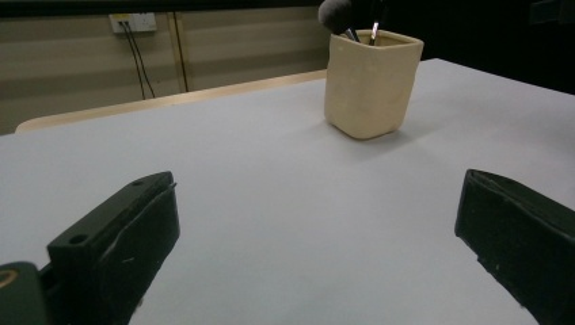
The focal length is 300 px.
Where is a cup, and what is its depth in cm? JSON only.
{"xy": [370, 77], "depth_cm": 30.2}
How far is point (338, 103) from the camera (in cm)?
34.7
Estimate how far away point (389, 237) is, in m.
0.227
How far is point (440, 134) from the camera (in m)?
0.369
